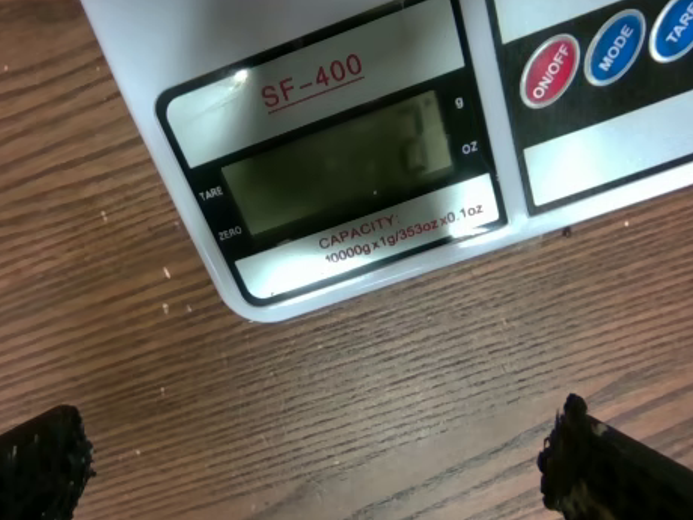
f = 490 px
The point at (109, 484) is how far from the camera? Give it in mm.
approx. 157 millimeters

Looking at this photo, what's the depth of the point at (546, 103)? Give it in mm.
approx. 111 millimeters

Compare the depth of the point at (235, 168) and the point at (42, 235); which is closer to the camera?
the point at (235, 168)

Tell me the distance from the camera to the point at (345, 391). Give it in mm.
approx. 150 millimeters

From the point at (235, 168), how far is the point at (247, 336)? Give it in mm.
approx. 55 millimeters

Give me the depth of the point at (247, 336). Give it in mm.
approx. 144 millimeters

